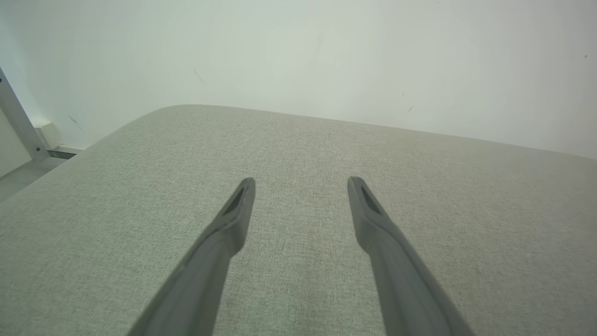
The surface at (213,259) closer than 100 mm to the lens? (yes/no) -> yes
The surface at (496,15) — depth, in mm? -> The camera is 477 mm from the surface at (496,15).
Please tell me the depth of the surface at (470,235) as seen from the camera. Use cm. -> Close to 22.6 cm.
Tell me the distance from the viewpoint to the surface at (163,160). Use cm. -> 29.1 cm, roughly.
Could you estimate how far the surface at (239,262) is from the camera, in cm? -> The depth is 18.9 cm.
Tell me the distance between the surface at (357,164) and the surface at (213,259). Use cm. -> About 26.5 cm.
